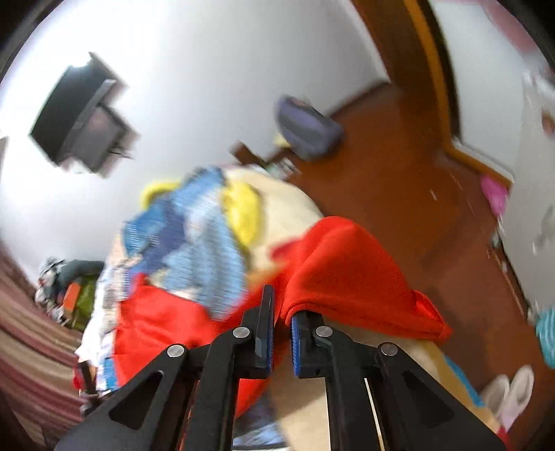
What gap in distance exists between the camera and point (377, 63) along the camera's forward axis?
1292 millimetres

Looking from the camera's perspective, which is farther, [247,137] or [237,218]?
[247,137]

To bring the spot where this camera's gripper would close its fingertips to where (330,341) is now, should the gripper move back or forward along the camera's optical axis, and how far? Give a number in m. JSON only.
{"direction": "back", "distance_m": 0.059}

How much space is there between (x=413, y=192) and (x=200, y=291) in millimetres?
946

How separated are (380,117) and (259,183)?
127.2 centimetres

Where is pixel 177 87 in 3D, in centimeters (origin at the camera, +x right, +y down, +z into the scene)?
(-65.2, -93.5, 100.8)

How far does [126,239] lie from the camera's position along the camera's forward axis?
69.5 cm

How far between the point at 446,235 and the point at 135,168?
1.81m

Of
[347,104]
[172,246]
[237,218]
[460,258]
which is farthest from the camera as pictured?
[347,104]

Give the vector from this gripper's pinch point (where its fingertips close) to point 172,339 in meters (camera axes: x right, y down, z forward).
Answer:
(-0.177, 0.137, 0.159)

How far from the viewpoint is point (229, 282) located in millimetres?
320

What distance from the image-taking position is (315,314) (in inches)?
3.62

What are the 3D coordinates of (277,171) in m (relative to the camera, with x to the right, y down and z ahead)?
(-0.014, -0.454, 1.497)

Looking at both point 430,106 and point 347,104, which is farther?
point 347,104

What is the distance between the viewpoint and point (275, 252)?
37.5 centimetres

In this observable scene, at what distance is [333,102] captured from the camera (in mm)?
1455

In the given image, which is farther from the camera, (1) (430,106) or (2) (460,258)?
(1) (430,106)

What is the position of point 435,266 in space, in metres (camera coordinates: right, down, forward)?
(0.574, 0.118, 0.625)

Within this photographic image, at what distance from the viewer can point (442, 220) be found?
26.96 inches

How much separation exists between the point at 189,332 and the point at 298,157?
53.02 inches

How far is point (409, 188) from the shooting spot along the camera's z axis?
85.0 centimetres

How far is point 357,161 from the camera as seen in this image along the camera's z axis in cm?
113.1

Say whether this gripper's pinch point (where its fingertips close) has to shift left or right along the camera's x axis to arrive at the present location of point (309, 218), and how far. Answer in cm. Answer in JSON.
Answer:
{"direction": "right", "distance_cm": 5.9}

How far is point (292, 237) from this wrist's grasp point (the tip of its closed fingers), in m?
0.26

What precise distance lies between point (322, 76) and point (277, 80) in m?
0.37

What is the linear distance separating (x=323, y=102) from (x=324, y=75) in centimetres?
23.1

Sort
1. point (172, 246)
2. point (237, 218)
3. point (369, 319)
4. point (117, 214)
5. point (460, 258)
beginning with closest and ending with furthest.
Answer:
point (369, 319), point (237, 218), point (172, 246), point (460, 258), point (117, 214)
